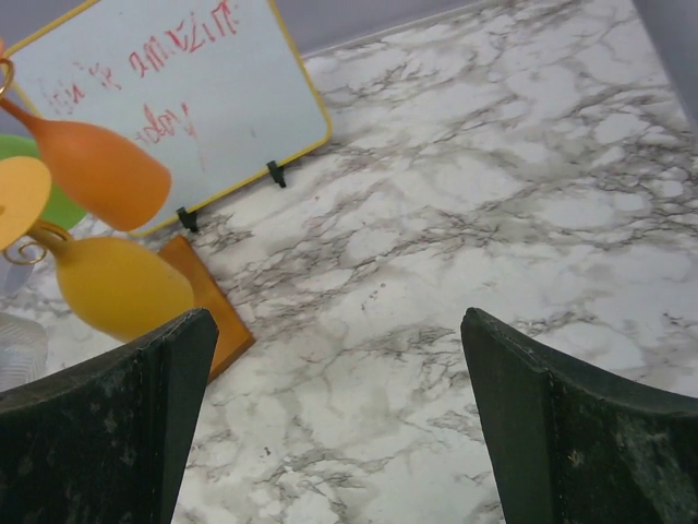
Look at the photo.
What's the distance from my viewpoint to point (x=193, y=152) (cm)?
Depth: 59.5cm.

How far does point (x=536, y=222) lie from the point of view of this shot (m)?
Approximately 0.493m.

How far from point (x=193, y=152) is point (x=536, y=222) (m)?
Somewhere around 0.460m.

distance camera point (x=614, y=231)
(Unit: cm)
That's 46.3cm.

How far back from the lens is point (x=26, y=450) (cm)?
That's 6.5cm.

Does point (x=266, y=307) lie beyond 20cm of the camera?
Yes

